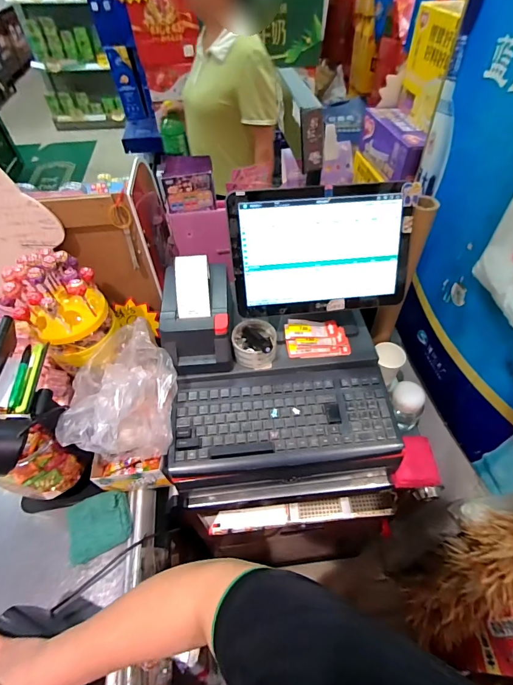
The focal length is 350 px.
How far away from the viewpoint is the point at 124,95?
1.89 m

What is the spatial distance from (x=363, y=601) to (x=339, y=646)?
4.368ft

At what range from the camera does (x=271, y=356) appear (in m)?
0.64

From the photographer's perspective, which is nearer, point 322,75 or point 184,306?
point 184,306

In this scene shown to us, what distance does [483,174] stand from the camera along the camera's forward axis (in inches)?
21.76

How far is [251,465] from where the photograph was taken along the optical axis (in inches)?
22.39

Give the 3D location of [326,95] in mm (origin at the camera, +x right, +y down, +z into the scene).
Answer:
(457, -1584, 2257)

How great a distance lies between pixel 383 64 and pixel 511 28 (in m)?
1.83

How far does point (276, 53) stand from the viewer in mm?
1647

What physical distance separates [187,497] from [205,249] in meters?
0.54

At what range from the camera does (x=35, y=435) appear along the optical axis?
0.59 meters

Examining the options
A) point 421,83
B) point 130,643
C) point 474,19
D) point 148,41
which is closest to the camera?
point 130,643

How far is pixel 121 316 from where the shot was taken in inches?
32.50

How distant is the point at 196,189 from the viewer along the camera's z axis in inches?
29.97

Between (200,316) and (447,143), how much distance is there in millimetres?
557

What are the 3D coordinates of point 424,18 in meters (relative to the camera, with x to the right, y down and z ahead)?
(0.378, -0.722, 0.776)

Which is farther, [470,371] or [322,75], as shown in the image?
[322,75]

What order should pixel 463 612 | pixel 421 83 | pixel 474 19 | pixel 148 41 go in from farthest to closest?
pixel 148 41 > pixel 421 83 > pixel 463 612 > pixel 474 19

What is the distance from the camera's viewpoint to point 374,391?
2.014 ft

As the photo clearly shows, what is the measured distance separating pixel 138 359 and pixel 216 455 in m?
0.25

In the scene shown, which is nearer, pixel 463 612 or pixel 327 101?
pixel 463 612

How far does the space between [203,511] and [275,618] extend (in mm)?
625

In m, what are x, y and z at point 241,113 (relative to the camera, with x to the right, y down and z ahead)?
(-0.050, -0.825, 1.285)
